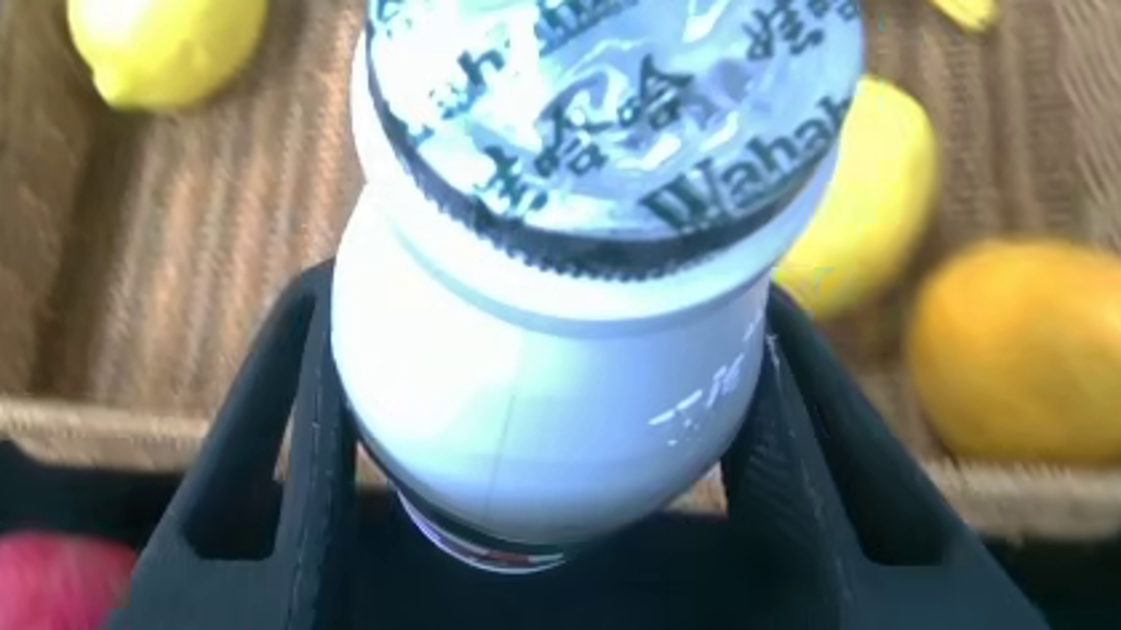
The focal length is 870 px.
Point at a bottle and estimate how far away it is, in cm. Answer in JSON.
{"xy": [612, 54], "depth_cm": 5.6}
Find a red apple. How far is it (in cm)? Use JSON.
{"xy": [41, 585], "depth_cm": 24.1}
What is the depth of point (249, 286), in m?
0.329
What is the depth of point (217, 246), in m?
0.336
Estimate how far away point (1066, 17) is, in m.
0.328
